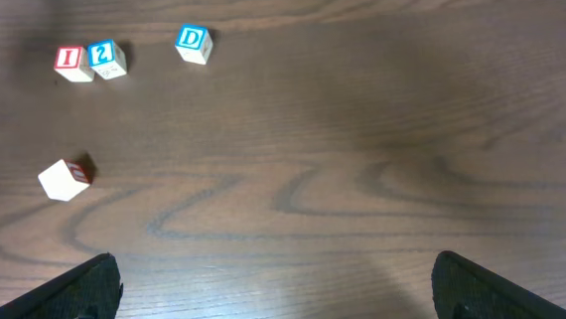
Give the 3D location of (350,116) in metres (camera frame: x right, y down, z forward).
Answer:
(0.074, -0.048, 0.363)

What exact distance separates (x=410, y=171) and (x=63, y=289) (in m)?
0.331

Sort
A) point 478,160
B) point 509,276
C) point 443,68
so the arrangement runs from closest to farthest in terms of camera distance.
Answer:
point 509,276 → point 478,160 → point 443,68

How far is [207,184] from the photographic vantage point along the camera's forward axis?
350 millimetres

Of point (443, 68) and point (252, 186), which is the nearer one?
point (252, 186)

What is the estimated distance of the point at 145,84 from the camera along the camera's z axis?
38.2 centimetres

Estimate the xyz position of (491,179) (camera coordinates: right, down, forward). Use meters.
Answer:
(0.216, 0.021, 0.341)

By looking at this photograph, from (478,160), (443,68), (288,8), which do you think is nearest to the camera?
(478,160)

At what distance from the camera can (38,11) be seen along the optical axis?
41.5cm

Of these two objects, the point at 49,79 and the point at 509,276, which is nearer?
the point at 509,276

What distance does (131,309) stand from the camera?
321mm

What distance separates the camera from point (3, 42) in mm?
405

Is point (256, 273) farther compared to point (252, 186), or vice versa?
point (252, 186)

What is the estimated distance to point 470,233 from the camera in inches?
12.94

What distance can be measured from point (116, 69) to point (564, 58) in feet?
1.684

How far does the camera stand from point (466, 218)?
332 millimetres

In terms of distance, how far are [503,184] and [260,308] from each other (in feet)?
0.918

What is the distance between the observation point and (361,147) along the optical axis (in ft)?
1.162

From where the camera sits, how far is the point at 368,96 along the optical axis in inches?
14.49

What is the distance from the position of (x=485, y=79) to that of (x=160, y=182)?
1.251 ft

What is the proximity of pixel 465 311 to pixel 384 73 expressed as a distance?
0.334 meters

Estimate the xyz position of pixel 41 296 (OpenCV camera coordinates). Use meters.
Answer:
(-0.053, 0.030, 0.068)

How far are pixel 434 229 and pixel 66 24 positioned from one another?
509 mm
